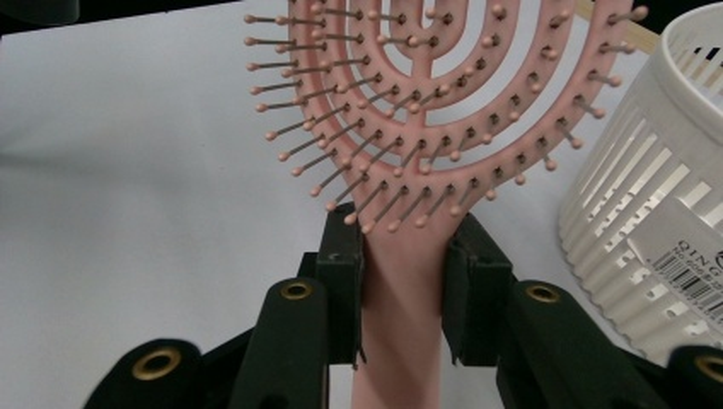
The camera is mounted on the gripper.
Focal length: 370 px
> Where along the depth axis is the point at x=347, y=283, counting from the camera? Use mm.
about 73 millimeters
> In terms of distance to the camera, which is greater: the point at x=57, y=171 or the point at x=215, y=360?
the point at x=57, y=171
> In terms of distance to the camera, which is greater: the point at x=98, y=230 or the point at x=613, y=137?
the point at x=98, y=230
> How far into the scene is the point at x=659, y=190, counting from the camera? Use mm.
about 130 millimeters
